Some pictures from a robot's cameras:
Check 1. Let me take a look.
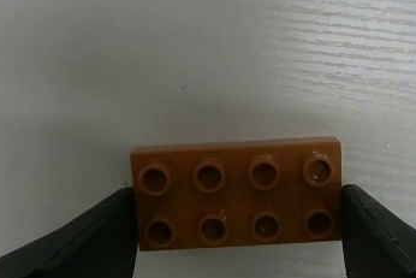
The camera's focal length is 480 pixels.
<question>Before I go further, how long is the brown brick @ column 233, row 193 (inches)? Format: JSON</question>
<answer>{"estimate_in": 2.4}</answer>
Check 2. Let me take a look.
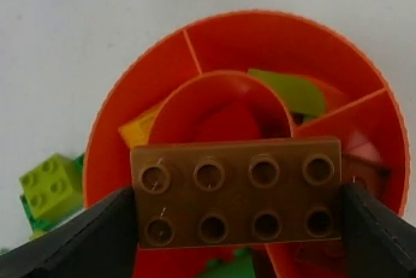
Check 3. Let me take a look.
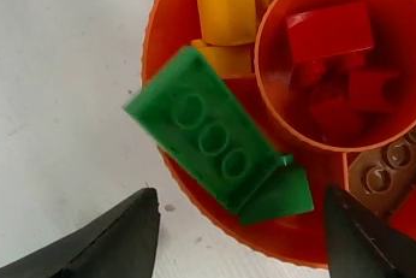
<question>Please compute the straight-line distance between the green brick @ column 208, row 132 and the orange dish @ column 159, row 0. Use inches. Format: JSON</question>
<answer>{"estimate_in": 2.2}</answer>
